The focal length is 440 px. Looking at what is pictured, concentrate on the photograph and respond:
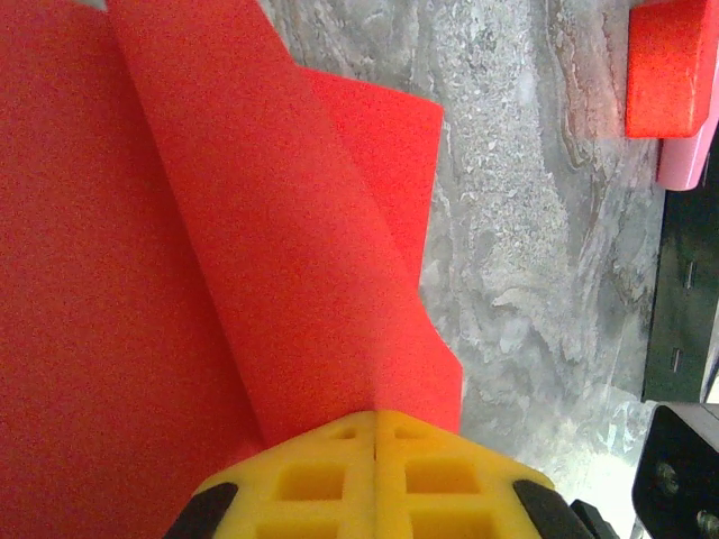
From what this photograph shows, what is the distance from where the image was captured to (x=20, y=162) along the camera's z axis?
5.4 cm

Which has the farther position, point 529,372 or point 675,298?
point 675,298

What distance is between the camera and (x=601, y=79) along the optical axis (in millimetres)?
190

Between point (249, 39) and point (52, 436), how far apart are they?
0.204 ft

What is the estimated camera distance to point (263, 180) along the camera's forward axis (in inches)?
2.55

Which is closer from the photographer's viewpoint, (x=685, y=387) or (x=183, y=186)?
(x=183, y=186)

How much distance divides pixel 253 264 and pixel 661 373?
416mm

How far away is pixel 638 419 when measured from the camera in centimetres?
40.8

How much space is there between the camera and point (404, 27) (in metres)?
0.103

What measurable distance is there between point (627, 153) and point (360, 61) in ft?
0.657

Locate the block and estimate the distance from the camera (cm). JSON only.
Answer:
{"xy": [672, 67], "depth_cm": 19.7}

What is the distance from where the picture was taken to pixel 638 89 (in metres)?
0.210

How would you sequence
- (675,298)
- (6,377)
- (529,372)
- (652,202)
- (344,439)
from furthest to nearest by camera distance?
(675,298), (652,202), (529,372), (344,439), (6,377)

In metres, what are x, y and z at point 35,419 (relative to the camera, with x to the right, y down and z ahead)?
(-0.046, 0.021, 0.060)

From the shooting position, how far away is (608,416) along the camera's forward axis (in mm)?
322

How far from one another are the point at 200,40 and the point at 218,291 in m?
0.035

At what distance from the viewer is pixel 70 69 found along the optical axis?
0.056m

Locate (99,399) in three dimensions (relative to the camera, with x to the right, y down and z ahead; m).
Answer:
(-0.039, 0.019, 0.064)

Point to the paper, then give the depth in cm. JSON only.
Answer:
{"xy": [225, 225], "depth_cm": 6.5}
